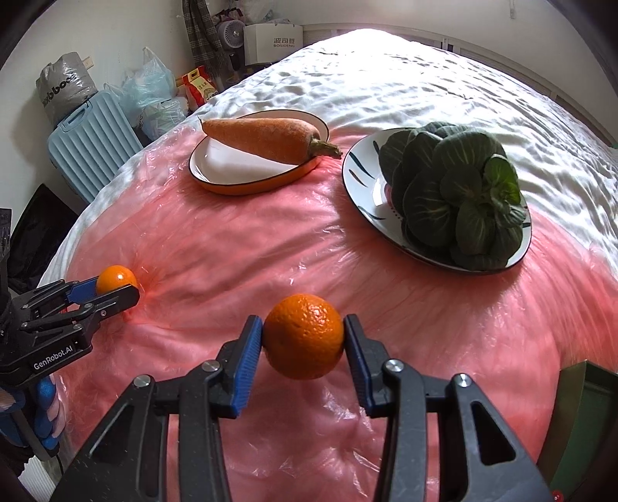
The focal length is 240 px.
<question>the pebbled orange, width
Use metres.</question>
<answer>0.038 metres</answer>
<question>Could you check which is nearer to the camera, the pink plastic sheet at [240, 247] or the pebbled orange?</question>
<answer>the pebbled orange</answer>
